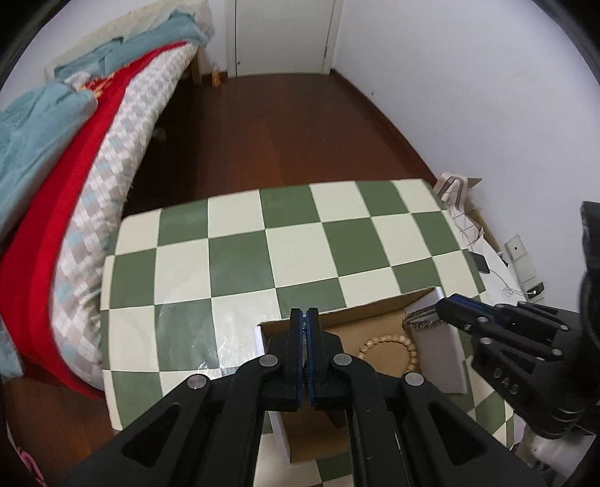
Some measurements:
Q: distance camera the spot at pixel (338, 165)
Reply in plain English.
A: Maybe 1052 millimeters.
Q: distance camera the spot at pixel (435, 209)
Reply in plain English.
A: Maybe 356 millimeters.
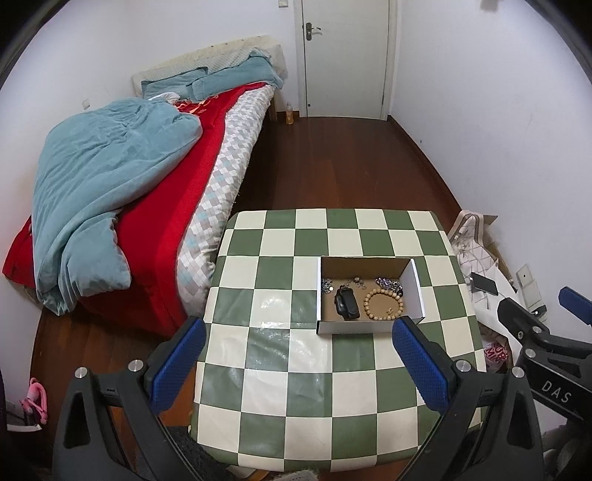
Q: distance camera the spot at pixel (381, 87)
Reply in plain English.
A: Maybe 1759 millimeters.
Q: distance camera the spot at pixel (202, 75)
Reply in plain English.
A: Maybe 1491 millimeters.
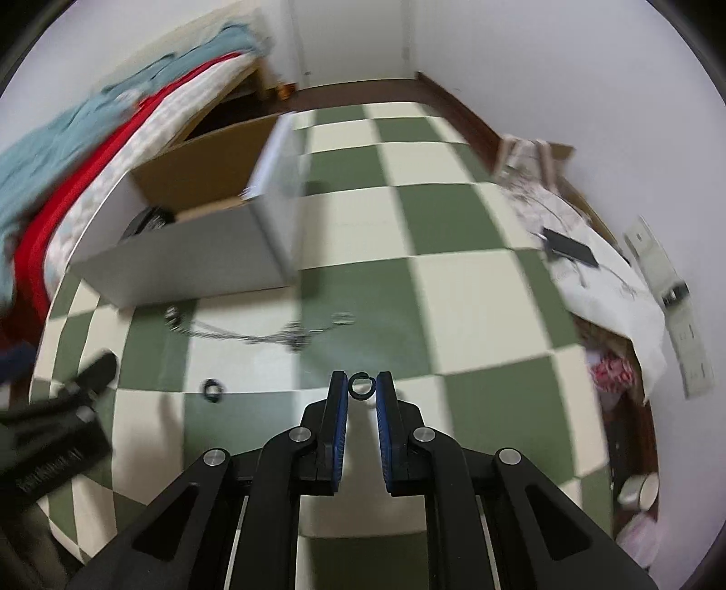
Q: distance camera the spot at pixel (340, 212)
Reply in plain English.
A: Maybe 210 millimeters.
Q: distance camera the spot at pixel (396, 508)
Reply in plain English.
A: Maybe 111 millimeters.
